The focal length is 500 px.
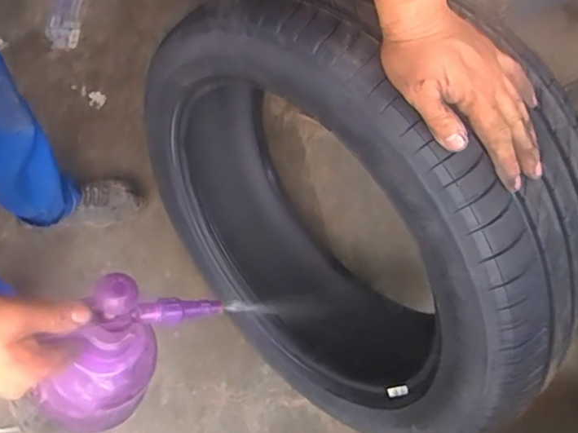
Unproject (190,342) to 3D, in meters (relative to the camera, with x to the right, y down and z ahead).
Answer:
(-0.186, 0.235, 0.938)

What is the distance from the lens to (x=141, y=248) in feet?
3.446

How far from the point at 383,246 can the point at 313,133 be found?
12.48 inches

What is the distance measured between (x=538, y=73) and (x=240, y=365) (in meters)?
0.675

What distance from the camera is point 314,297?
939 millimetres

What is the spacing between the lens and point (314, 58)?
0.467 m

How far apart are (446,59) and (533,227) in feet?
0.544

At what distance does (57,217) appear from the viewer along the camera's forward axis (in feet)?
3.127

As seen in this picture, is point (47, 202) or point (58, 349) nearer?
point (58, 349)

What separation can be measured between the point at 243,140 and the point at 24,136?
0.405m

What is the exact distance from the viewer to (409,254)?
108.0cm

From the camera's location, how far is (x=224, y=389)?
917 mm

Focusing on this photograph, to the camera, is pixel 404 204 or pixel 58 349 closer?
pixel 58 349

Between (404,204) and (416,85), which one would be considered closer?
(416,85)

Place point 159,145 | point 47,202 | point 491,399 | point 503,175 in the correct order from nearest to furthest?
point 503,175 < point 491,399 < point 159,145 < point 47,202

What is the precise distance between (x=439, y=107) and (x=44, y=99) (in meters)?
1.081

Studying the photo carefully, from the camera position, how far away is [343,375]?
2.559ft

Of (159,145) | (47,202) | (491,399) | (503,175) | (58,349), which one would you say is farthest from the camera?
(47,202)

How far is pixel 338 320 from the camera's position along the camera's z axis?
0.900 metres

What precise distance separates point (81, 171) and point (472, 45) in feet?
3.078

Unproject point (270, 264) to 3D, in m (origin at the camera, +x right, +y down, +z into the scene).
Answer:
(-0.039, 0.090, 0.967)

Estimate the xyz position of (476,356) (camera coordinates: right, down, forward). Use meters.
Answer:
(0.173, 0.131, 0.509)

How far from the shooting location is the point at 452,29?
0.430 metres
